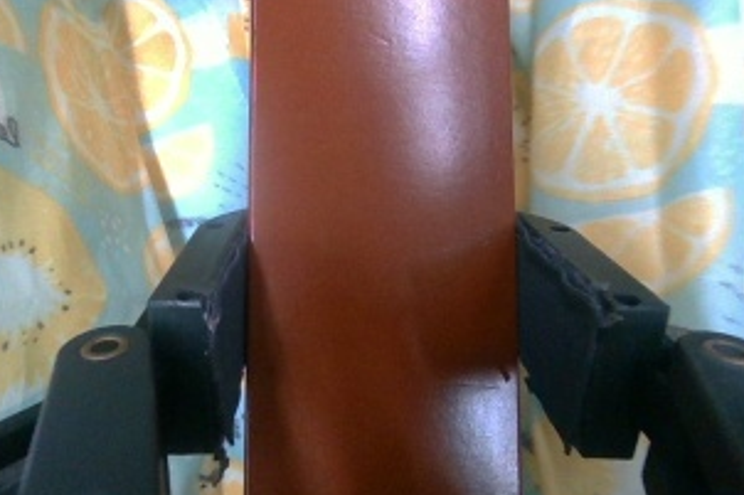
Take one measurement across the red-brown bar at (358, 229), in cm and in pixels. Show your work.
Real size ≈ 4.1 cm
Endpoints: (252, 229), (513, 229)
Size in pixels = 513 − 252 = 261 px
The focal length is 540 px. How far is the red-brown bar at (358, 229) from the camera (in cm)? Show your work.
Distance from the camera = focal length × real size / size in pixels = 540 × 4.1 / 261 = 8.5 cm
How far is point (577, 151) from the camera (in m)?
0.13
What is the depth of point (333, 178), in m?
0.09
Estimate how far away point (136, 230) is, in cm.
13.9
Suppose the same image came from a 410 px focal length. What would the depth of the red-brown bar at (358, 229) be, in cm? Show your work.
Distance from the camera = focal length × real size / size in pixels = 410 × 4.1 / 261 = 6.4 cm
